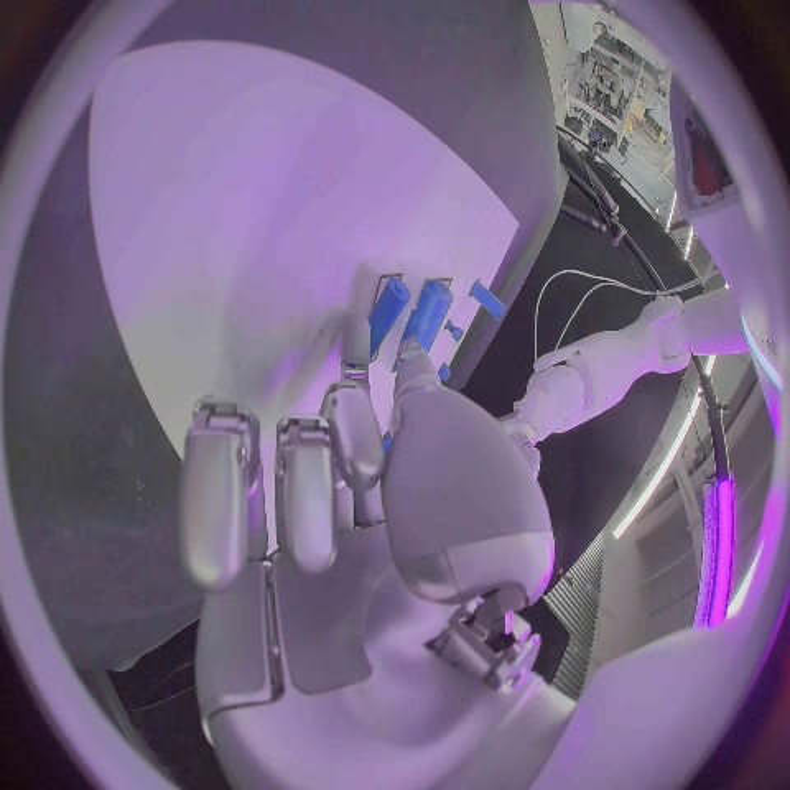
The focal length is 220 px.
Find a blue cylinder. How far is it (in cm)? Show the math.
Position in the image: (427, 320)
Edges: (415, 308), (444, 321)
Size in pixels = √((444 − 415)² + (321 − 308)²) = 32 px
Physical size ≈ 2.2 cm
Distance = focal length × physical size ÷ size in pixels = 220 × 2.2 ÷ 32 = 15.1 cm
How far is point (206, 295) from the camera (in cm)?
6.1
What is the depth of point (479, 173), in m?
0.131
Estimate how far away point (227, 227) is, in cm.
5.5
